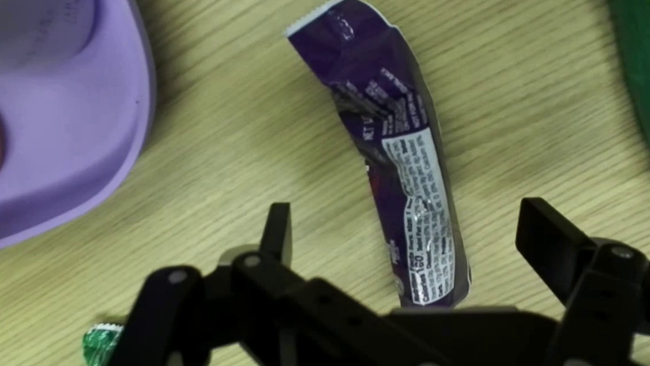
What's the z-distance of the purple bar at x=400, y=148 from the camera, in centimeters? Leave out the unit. 15.5
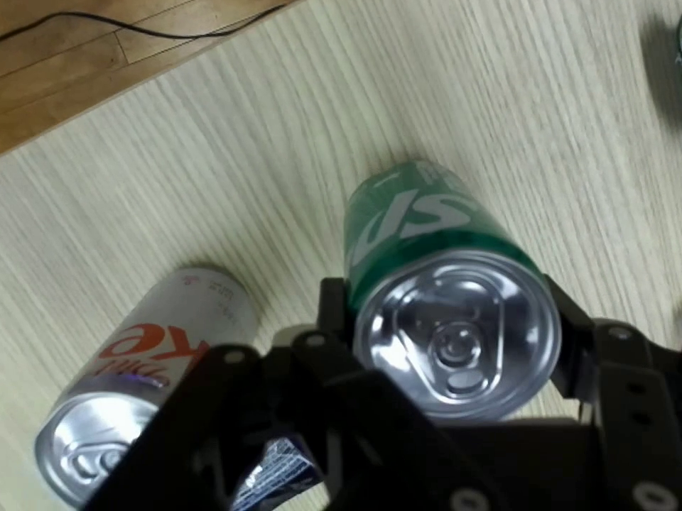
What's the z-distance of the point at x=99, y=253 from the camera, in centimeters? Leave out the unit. 25.5
